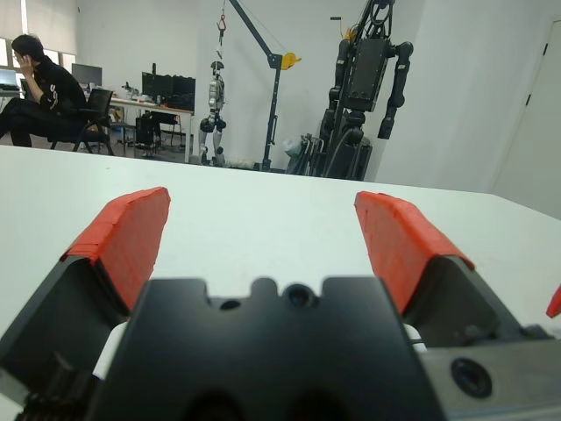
the spot at pixel column 211, row 159 observed depth	2.8 m
distance from the spot at pixel column 445, row 180 to the spot at pixel column 505, row 183	0.5 m
depth order the spot at pixel column 505, row 183 vs the spot at pixel column 366, row 267 - farther	the spot at pixel column 505, row 183
